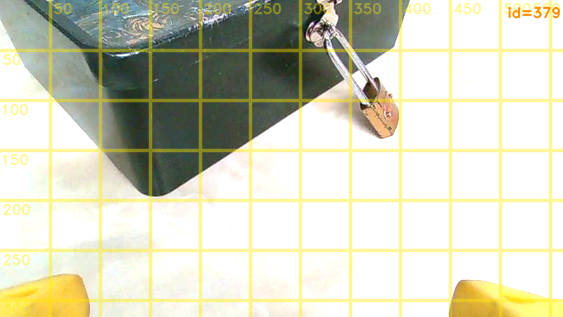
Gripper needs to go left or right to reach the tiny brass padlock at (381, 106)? Right
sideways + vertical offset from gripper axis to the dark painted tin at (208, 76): 2.7 cm to the left, 3.5 cm up
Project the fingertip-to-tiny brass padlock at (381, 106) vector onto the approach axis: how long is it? 14.3 cm
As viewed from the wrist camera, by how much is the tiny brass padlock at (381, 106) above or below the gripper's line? 0.6 cm up
